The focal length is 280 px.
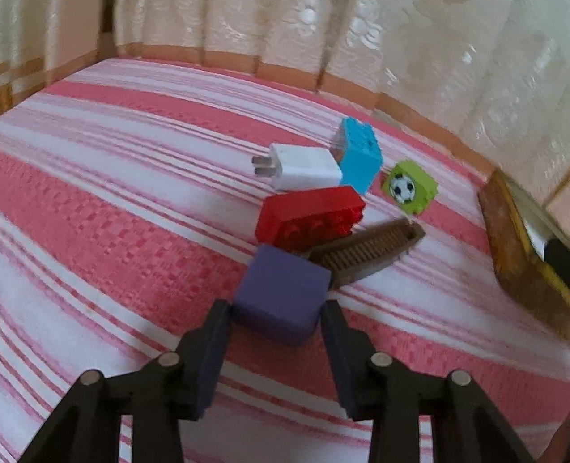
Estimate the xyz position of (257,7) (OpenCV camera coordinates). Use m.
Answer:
(-0.035, -0.324, 0.297)

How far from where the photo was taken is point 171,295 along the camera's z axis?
125 millimetres

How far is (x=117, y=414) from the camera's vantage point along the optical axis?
5.8 cm

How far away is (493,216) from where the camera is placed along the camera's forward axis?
0.853 feet

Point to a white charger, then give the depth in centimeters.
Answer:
(304, 166), 18.8 centimeters

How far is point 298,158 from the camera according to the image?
19.3cm

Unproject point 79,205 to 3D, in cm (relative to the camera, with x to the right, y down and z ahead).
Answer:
(-13.4, -1.8, 14.2)

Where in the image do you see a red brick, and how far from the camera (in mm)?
(312, 218), 145 mm

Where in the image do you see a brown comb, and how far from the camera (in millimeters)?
(366, 251), 160 millimeters

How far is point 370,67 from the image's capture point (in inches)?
12.83

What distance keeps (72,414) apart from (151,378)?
2.8cm

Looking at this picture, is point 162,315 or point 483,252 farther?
point 483,252

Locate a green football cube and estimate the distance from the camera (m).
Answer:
(409, 186), 0.220 m

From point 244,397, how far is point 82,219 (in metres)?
0.138

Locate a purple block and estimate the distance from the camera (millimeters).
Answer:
(283,294), 116 millimeters

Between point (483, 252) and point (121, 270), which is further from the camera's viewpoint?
point (483, 252)

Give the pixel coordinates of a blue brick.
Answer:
[359, 155]

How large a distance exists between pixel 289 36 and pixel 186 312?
0.378 m

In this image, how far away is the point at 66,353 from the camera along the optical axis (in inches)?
3.40

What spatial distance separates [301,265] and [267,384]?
0.057m

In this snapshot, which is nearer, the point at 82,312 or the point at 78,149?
the point at 82,312

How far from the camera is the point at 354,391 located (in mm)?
66

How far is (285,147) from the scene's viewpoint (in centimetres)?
19.8
